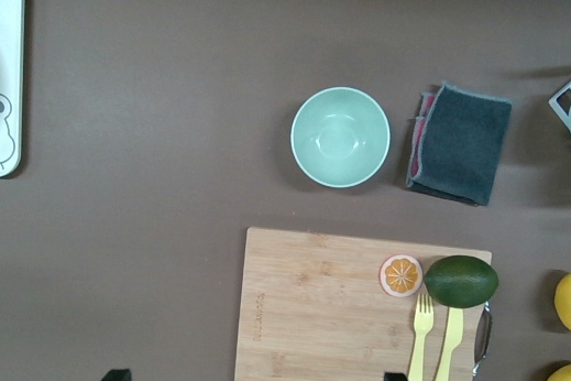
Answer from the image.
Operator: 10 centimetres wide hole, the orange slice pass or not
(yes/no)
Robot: Yes.
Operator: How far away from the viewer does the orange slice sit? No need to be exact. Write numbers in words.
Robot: Fifty-seven centimetres.
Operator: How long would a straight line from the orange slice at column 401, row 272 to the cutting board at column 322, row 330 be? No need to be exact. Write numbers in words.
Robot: Thirteen centimetres.
